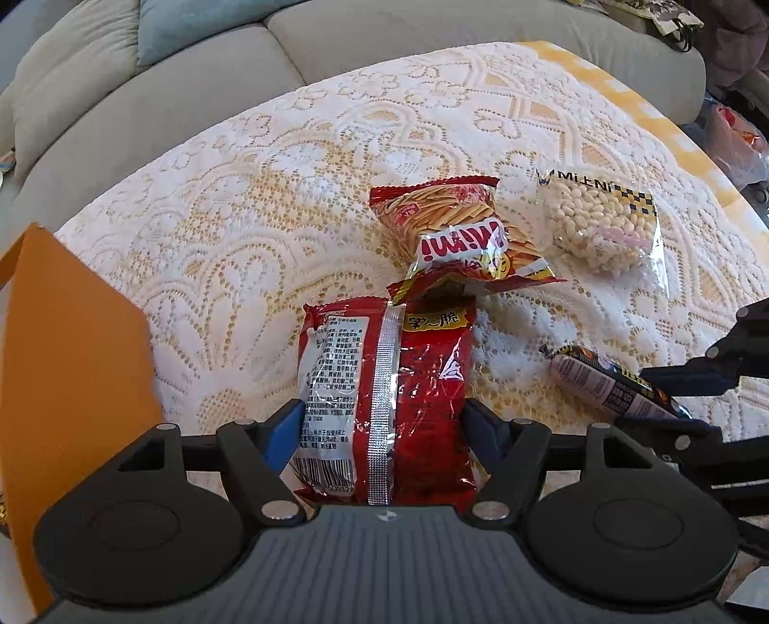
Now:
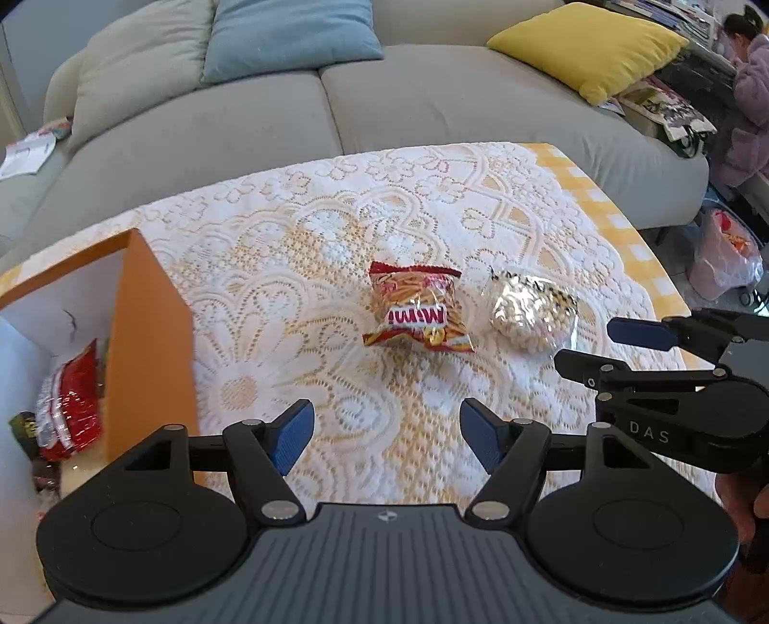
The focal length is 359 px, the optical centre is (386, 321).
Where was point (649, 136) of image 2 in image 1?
[638, 31]
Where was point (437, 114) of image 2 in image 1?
[408, 27]
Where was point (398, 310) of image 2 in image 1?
[434, 237]
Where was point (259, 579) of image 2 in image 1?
on the gripper
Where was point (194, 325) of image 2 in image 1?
[151, 331]
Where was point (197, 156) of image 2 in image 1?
[140, 136]
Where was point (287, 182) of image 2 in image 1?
[243, 128]
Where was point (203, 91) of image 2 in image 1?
[140, 75]
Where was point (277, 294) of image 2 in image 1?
[249, 261]
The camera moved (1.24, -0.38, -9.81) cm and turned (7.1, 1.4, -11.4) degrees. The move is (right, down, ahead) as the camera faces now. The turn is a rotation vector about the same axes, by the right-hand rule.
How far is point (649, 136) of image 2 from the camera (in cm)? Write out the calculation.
Same point in image 1: (638, 31)
Lens distortion: too large to triangulate
Estimated depth ≈ 62.0 cm
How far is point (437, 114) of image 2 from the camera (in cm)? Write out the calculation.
Same point in image 1: (408, 27)
Lens distortion: too large to triangulate
Estimated depth ≈ 53.3 cm
